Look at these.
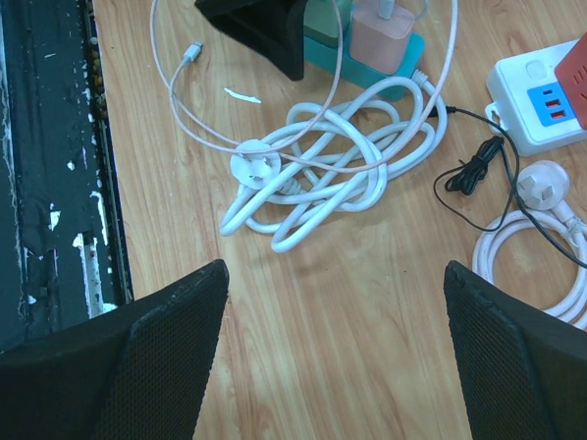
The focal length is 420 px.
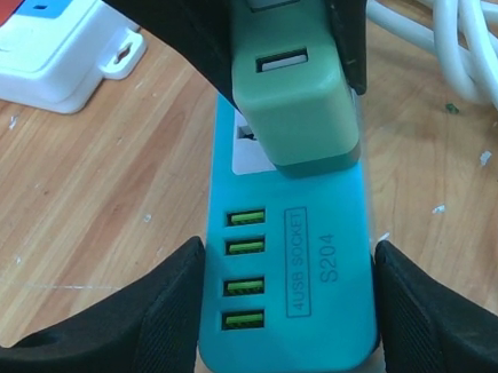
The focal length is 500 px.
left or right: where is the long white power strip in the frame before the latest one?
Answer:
Right
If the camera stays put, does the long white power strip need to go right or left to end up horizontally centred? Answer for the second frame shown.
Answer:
Right
